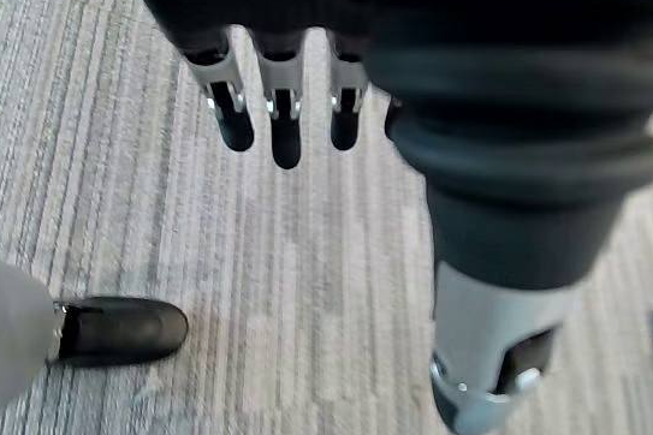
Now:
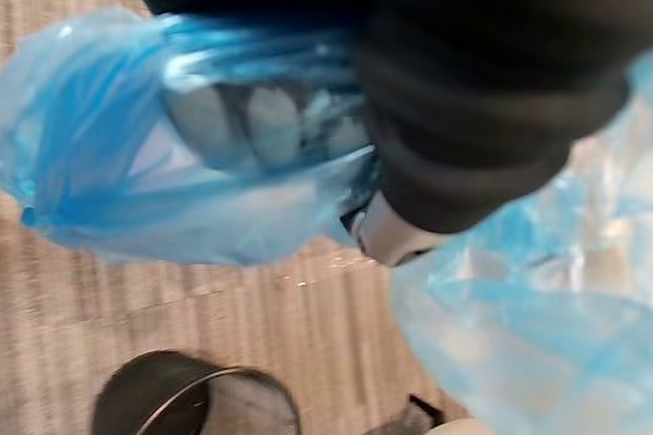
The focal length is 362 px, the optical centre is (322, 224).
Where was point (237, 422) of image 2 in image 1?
out of view
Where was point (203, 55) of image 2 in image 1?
out of view
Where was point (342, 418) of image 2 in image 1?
out of view
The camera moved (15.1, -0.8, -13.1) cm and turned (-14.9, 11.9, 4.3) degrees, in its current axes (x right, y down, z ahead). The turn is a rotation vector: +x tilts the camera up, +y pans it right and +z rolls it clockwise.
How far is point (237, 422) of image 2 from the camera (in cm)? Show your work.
Same point in image 1: out of view, so can't triangulate
Estimated depth ~ 65.8 cm
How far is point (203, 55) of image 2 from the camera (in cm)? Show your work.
Same point in image 1: out of view, so can't triangulate
Estimated depth ~ 8.4 cm
